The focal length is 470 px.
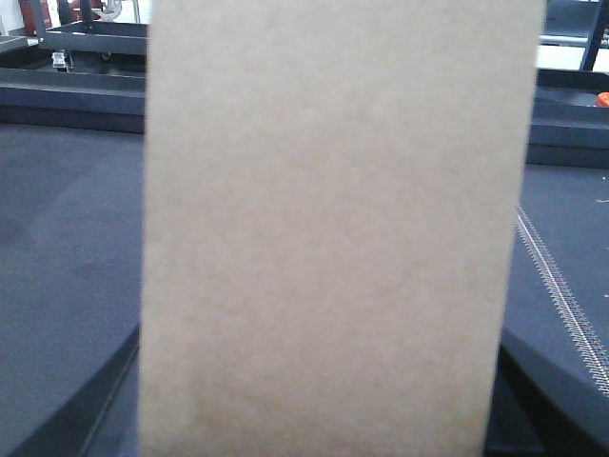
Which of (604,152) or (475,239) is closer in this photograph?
(475,239)

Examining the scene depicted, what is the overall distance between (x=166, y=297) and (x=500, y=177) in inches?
2.37

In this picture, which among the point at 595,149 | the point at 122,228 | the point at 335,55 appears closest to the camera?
the point at 335,55

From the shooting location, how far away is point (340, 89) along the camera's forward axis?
76 mm

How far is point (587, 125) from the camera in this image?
92.2 cm

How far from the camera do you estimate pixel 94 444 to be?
0.069m

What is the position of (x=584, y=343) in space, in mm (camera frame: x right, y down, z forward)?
(297, 138, 502)

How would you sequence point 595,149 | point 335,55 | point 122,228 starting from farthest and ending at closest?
1. point 595,149
2. point 122,228
3. point 335,55

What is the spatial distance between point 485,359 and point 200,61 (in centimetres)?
7.1

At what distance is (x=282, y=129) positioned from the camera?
0.077 m

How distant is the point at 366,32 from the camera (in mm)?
76

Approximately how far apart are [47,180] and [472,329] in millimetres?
865

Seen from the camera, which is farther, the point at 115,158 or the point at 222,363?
the point at 115,158

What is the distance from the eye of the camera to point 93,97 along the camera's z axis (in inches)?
37.61

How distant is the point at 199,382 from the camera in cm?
8.4

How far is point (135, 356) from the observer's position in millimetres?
97

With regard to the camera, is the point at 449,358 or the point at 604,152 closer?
the point at 449,358

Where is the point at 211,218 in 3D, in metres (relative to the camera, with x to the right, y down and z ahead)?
(-0.016, 0.001, 0.079)

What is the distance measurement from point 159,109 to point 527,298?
1.898 ft

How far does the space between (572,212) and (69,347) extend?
722 mm

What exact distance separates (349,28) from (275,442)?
0.073 m

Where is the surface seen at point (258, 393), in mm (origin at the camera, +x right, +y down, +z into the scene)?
(-8, 32, 84)

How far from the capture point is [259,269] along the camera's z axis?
8.0 centimetres
